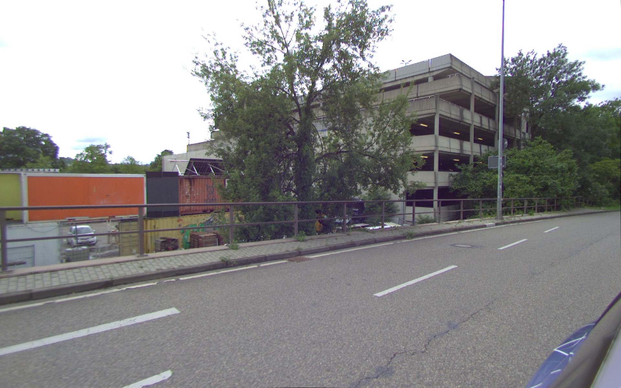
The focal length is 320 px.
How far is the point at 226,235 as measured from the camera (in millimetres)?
9881

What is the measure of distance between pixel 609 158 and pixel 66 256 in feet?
171

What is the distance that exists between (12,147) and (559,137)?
98.4 m

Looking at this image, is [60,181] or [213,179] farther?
[60,181]

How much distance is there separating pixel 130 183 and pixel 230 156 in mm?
13382

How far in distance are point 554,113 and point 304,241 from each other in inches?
1313

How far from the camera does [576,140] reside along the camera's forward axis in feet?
98.6

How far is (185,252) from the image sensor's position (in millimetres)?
19801

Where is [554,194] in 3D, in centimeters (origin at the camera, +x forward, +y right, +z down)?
(2471, 1910, 34)

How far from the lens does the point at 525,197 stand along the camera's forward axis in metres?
22.6

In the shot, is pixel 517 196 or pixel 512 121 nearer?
pixel 517 196

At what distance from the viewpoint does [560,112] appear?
30.5 metres

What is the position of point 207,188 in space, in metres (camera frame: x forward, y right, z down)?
(23.86, -7.38, -0.15)

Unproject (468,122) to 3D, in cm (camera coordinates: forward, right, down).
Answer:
(3035, 1534, -614)

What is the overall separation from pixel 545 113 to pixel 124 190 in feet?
124

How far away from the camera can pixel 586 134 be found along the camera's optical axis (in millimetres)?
30253

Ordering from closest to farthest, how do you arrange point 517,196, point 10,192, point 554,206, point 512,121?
1. point 10,192
2. point 517,196
3. point 554,206
4. point 512,121

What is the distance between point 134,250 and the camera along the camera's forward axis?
20618mm

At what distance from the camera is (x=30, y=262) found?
1709 cm

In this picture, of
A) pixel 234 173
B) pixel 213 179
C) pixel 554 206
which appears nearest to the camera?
pixel 234 173

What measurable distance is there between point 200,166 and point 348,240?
61.6 ft

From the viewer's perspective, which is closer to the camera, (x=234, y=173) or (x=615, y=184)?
(x=234, y=173)

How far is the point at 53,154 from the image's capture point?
77885 millimetres
